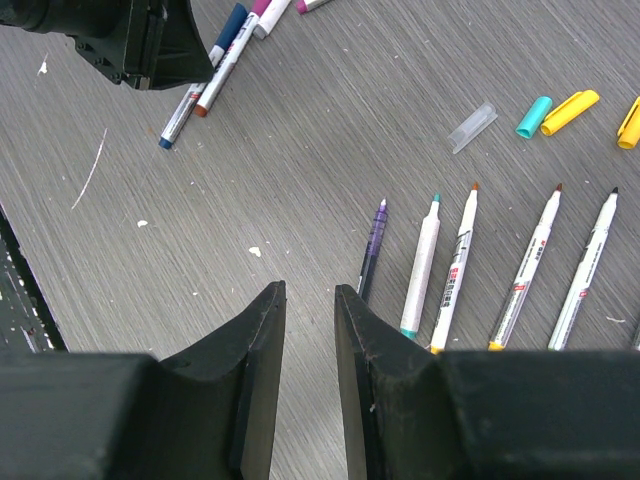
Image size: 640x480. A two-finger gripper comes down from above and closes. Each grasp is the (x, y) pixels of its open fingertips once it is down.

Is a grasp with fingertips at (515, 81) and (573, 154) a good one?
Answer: Yes

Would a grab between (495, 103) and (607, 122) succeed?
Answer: No

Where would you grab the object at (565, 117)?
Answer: [[527, 89], [573, 137]]

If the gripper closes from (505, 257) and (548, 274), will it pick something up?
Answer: Yes

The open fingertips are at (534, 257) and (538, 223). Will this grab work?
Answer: No

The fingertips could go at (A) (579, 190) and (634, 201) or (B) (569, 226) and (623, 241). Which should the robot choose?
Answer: B

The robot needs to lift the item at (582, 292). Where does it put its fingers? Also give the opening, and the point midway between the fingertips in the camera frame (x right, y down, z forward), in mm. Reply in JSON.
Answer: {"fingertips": [[560, 259], [606, 275]], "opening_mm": 32, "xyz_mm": [195, 17, 283]}

